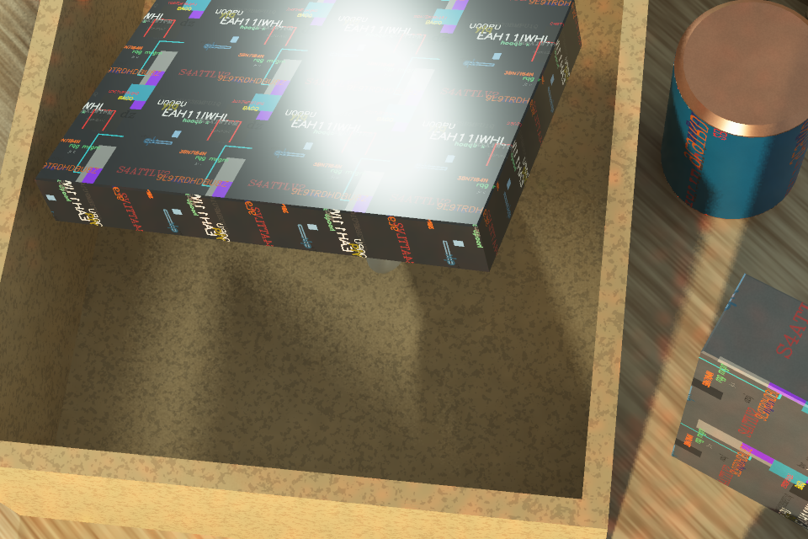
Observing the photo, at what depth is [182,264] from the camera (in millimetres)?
850

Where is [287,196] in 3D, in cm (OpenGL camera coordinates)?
(-5.1, 3.2, -68.3)

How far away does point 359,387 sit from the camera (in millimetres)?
816

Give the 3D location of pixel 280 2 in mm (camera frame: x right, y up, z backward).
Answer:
(-62, 134, -783)

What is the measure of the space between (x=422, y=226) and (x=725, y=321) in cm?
13.1

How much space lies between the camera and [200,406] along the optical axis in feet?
2.692

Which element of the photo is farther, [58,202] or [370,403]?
[370,403]

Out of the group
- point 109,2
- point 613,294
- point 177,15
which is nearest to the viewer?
point 613,294

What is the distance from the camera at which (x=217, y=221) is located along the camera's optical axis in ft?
2.312

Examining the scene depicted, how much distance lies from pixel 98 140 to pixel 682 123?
0.925 ft

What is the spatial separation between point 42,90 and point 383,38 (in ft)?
0.554

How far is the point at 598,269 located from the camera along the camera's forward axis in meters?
0.827

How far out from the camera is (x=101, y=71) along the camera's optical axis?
0.845 m

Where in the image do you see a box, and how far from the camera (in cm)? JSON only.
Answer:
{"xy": [321, 125], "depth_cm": 71.1}

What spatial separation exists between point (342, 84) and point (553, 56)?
0.098 m

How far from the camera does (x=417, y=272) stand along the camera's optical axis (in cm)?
83.6

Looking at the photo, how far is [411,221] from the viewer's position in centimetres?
65.8

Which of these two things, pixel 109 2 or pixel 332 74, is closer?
pixel 332 74
